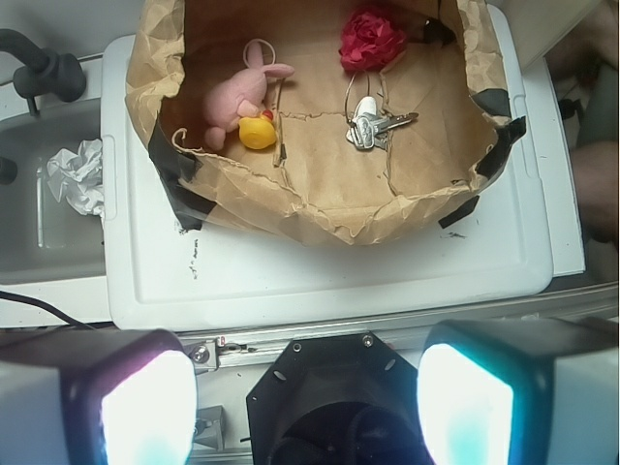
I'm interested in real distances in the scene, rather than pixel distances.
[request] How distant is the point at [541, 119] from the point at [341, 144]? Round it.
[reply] 20 cm
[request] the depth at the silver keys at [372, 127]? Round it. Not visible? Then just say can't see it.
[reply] 29 cm
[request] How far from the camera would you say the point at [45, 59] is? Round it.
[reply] 28 cm
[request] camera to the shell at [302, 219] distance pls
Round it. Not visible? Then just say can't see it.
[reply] can't see it
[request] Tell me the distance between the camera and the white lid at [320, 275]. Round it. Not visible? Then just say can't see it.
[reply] 29 cm
